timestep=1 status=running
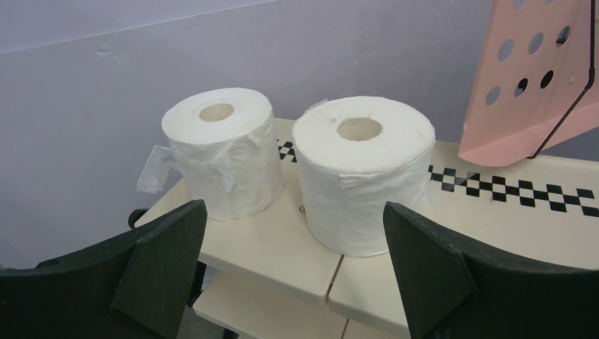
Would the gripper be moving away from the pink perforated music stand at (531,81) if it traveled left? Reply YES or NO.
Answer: YES
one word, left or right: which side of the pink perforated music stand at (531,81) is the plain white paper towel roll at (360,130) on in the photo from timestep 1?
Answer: left
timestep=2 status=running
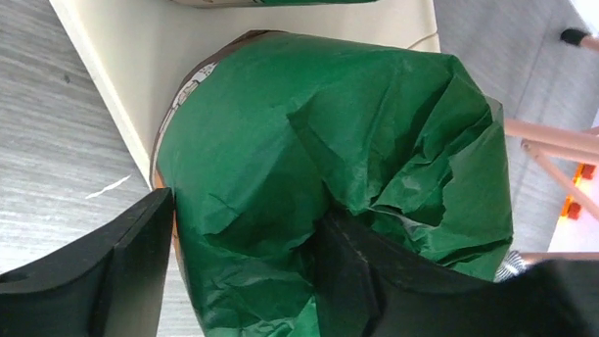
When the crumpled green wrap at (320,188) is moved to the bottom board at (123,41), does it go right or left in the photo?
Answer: left
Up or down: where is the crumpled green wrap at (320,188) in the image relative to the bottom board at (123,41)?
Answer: down
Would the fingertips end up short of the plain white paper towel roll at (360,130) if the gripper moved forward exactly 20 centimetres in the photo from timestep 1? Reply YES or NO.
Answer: NO
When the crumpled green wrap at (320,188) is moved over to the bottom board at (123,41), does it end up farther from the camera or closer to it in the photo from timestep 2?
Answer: farther
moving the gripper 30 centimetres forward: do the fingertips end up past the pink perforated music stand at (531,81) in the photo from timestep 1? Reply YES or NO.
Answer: YES
